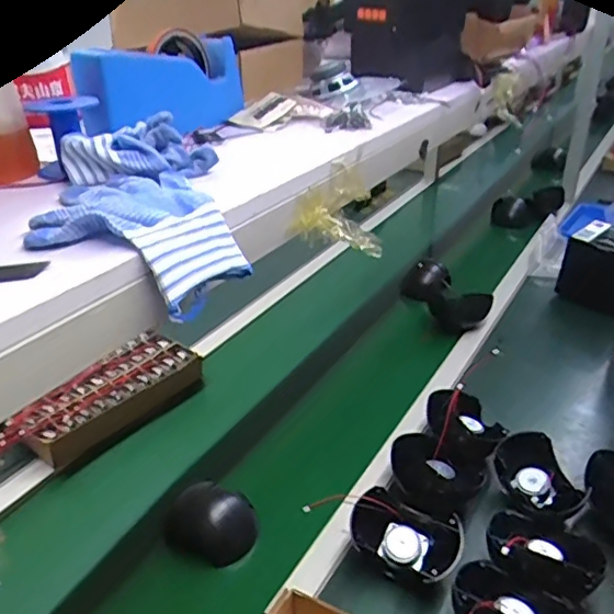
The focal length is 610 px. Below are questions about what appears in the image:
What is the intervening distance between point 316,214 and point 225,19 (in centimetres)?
33.6

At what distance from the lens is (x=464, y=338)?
4.123ft

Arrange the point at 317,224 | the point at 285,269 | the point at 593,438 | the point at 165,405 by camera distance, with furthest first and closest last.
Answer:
the point at 285,269, the point at 165,405, the point at 593,438, the point at 317,224

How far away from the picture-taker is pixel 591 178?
2045 millimetres

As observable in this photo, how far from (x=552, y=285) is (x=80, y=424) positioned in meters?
1.017

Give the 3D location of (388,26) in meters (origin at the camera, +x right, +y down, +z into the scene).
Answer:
(0.113, -0.389, 0.851)

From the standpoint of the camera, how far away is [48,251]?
400mm

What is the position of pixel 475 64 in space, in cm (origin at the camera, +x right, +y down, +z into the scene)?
(25.8, -37.2, 93.9)

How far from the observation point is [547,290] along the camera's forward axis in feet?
4.473

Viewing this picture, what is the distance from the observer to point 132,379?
1.036 m

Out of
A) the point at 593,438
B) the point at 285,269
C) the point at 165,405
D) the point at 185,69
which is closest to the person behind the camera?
the point at 185,69

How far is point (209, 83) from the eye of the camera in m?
0.711

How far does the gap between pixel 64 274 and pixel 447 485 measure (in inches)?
23.83

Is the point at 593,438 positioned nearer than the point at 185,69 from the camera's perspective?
No

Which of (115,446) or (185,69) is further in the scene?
(115,446)

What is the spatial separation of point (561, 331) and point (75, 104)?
107.0 centimetres

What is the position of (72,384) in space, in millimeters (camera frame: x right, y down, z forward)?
(-390, 129, 1022)

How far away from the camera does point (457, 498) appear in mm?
806

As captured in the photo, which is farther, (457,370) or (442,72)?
(457,370)

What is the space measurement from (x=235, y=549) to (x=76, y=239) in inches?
20.97

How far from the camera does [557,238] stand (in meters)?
1.493

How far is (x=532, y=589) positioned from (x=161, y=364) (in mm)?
675

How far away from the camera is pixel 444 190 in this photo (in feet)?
8.515
